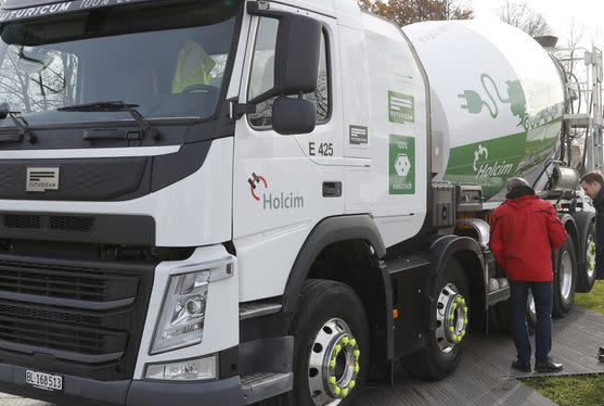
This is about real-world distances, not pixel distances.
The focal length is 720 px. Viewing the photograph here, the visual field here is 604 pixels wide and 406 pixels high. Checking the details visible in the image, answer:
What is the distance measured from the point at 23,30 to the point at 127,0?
3.14 ft

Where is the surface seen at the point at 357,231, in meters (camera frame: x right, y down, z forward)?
(0.38, 0.19, 4.90)

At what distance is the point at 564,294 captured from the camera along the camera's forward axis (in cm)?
892

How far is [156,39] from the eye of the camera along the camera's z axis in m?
4.19

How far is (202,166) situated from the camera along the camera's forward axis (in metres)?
3.77

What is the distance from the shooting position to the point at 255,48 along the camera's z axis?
4.10 metres

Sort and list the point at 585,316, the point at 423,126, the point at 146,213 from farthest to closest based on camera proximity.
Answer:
the point at 585,316 → the point at 423,126 → the point at 146,213

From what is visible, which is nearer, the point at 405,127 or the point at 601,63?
the point at 405,127

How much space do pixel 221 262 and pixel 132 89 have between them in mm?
1138

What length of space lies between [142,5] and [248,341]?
203 centimetres

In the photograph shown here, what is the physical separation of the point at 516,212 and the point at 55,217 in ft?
13.1

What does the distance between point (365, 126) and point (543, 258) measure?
2369mm

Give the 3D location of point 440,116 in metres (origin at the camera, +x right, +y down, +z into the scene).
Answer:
(1.28, -0.79, 6.63)

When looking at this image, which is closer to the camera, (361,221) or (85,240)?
(85,240)

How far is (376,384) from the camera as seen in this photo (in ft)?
18.7

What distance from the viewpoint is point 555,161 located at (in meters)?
9.22

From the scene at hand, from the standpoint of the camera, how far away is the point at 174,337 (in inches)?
150

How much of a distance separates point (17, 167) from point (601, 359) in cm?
542

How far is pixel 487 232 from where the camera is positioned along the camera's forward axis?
7.08m

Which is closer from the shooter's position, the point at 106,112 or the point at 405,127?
the point at 106,112

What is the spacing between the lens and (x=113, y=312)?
3.89 m

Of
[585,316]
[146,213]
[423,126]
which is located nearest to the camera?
[146,213]

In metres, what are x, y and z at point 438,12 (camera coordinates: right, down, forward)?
(6.74, -9.38, 35.40)
